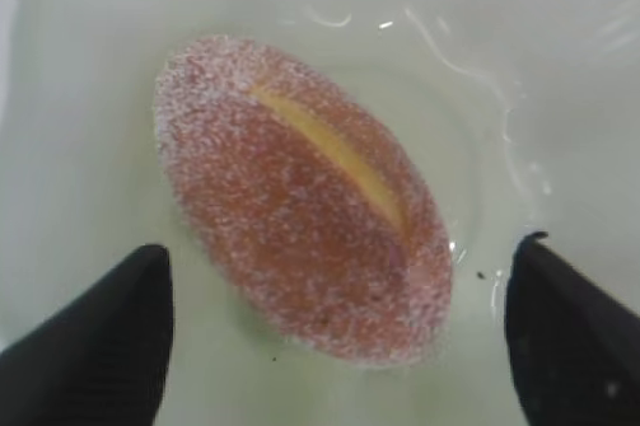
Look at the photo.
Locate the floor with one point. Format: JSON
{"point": null}
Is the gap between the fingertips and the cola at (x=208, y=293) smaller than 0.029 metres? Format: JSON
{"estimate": null}
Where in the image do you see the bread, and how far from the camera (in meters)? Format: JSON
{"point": [303, 195], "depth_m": 0.165}
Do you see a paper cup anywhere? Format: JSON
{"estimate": false}
